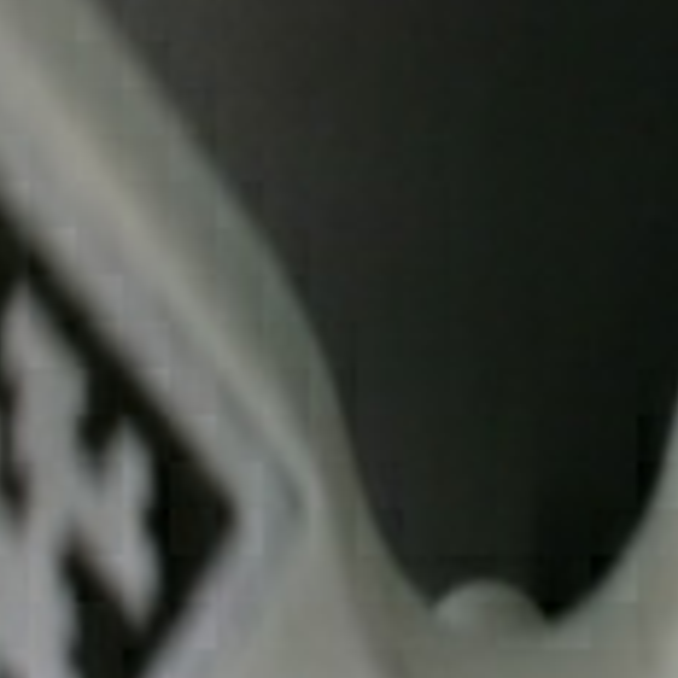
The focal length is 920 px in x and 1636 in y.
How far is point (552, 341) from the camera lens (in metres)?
0.10

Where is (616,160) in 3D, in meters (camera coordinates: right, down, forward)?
(0.028, -0.010, 0.091)

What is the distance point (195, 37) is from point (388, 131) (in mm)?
27

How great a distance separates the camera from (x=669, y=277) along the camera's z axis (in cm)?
8.9

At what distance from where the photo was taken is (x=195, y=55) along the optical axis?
0.12m

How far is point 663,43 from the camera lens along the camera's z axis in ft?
0.28

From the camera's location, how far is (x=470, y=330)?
10.3 centimetres

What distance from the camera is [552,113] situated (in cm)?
9.4

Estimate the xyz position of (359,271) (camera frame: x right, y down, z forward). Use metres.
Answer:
(0.002, -0.005, 0.111)

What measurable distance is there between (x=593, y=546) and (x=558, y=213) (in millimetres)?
21

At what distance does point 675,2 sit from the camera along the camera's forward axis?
0.09 meters

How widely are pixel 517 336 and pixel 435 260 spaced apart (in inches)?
0.43

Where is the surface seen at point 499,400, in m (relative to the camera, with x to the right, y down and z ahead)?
(0.018, 0.004, 0.102)

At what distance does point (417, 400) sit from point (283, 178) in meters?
0.02

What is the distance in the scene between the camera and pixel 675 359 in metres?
0.09

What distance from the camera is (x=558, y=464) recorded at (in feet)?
0.32

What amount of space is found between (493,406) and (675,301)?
0.02 meters

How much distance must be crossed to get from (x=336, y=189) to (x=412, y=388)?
16 mm
